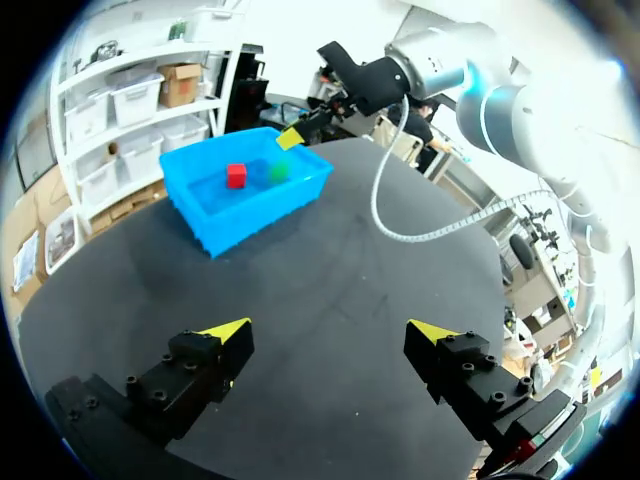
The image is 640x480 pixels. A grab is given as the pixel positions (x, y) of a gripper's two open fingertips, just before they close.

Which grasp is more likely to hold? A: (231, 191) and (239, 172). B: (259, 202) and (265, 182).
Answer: A

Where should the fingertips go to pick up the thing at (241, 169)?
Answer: [[220, 181], [249, 180]]

